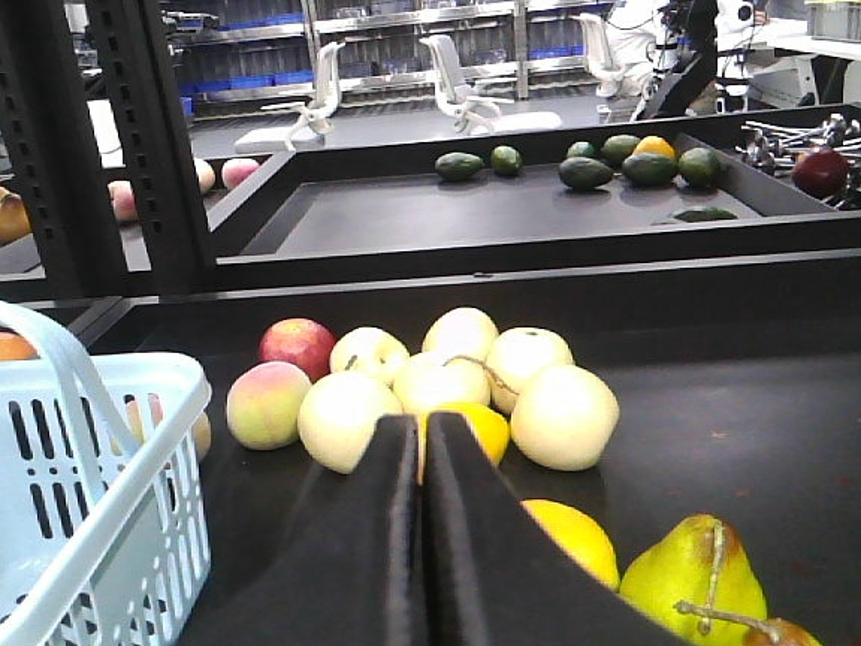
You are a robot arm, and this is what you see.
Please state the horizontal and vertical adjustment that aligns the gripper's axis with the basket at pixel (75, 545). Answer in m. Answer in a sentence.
To line the gripper up with the basket at pixel (75, 545) in its own frame, it should move 0.145 metres to the left and 0.149 metres down.

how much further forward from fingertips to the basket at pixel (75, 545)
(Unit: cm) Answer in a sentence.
The gripper's remaining advance to be level with the basket at pixel (75, 545) is 15.9 centimetres.

